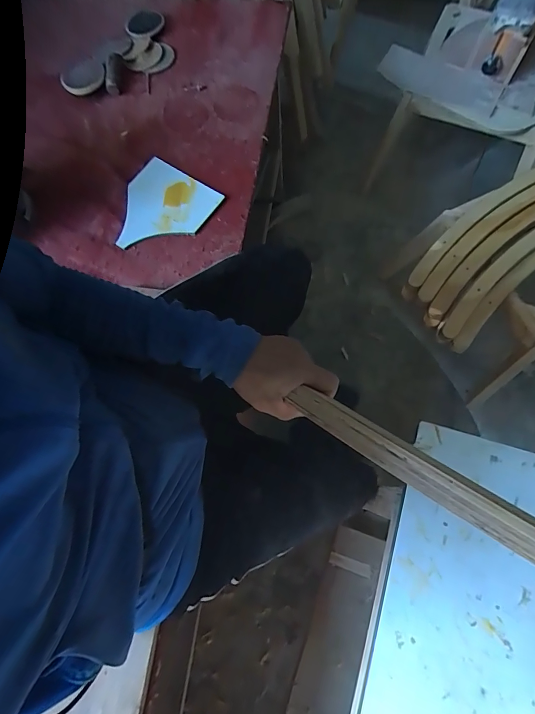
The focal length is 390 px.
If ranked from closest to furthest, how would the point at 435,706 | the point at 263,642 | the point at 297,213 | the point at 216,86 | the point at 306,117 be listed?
the point at 435,706 < the point at 216,86 < the point at 263,642 < the point at 306,117 < the point at 297,213

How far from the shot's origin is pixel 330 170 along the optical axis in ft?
5.685

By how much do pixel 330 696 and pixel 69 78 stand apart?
143.6cm

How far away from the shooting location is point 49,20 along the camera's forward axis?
92.5 cm

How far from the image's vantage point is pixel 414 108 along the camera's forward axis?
1.254 metres

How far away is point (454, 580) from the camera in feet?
1.558

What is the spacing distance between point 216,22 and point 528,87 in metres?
0.992

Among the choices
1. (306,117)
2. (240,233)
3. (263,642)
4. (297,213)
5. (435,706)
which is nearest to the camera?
(435,706)

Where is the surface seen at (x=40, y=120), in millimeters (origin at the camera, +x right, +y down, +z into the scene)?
(-492, -512, 840)

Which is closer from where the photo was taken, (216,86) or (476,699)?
(476,699)

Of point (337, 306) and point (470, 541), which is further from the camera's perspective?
point (337, 306)

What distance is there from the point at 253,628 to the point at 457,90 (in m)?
1.762

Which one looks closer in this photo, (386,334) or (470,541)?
(470,541)

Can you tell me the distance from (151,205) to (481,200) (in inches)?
34.03

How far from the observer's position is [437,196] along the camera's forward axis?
154.3cm

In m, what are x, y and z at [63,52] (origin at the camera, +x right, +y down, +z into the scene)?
(-0.470, -0.699, 0.891)

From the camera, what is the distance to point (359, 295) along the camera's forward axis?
1424 mm

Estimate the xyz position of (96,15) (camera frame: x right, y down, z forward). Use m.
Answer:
(-0.407, -0.815, 0.925)

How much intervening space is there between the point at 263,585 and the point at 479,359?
1019 mm

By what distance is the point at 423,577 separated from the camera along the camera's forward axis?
18.82 inches

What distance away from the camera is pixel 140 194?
77.3 cm

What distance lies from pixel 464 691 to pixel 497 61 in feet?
4.942

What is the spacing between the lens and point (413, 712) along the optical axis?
43.9 centimetres
